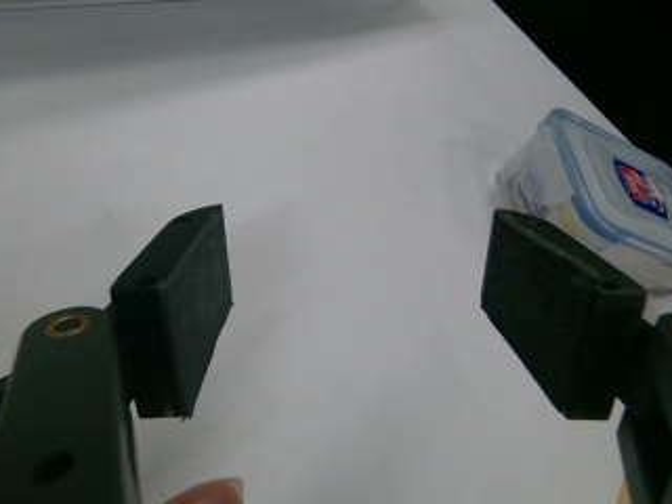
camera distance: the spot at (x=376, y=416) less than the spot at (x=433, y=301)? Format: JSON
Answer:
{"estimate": true}
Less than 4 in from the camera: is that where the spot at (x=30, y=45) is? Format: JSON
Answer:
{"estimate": false}
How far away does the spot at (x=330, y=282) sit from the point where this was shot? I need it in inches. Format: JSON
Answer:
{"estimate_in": 7.5}
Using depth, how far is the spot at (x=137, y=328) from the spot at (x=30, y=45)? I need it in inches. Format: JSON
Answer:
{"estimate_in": 6.7}
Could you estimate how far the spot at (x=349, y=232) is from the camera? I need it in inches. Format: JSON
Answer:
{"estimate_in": 8.3}
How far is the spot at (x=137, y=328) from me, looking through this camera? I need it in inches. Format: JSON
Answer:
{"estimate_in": 2.8}
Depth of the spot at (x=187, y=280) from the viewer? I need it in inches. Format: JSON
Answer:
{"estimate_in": 3.2}
